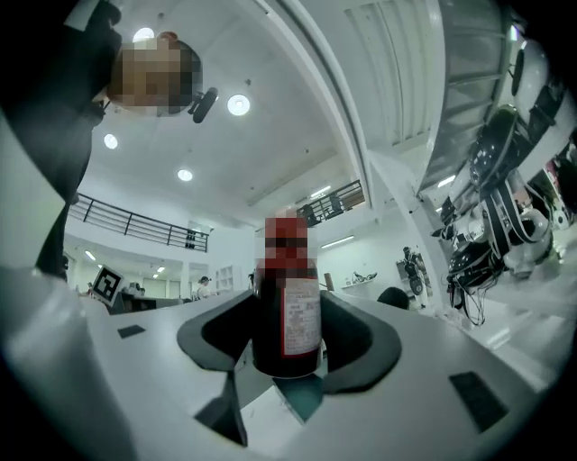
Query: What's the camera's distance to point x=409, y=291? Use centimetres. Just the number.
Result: 307.4
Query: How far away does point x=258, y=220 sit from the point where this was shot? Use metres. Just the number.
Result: 8.259
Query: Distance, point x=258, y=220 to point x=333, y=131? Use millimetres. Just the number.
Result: 6200
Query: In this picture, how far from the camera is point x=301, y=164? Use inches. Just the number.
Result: 213.2
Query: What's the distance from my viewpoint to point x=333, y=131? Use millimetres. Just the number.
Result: 3809
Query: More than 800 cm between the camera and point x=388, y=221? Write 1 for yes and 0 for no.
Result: 0
